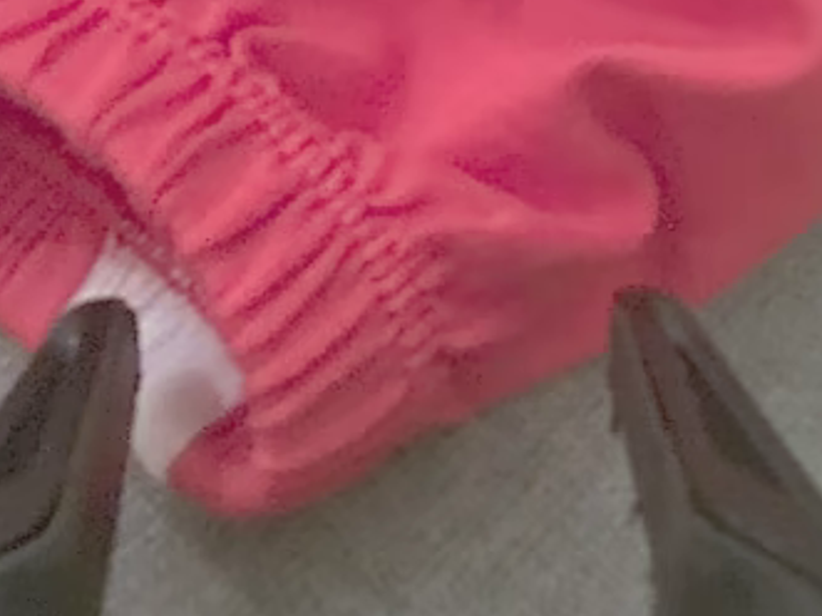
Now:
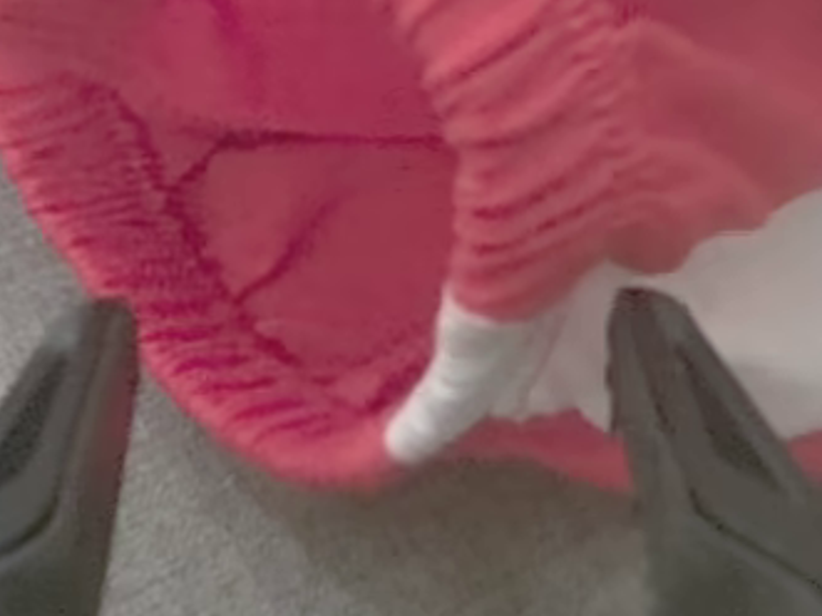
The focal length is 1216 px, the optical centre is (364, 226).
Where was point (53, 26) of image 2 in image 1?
moved
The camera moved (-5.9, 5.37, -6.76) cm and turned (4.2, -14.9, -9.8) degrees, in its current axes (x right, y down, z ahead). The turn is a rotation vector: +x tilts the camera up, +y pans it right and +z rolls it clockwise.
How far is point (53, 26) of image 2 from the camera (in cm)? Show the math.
In image 1: it moved, so can't triangulate
Depth ≈ 12.3 cm
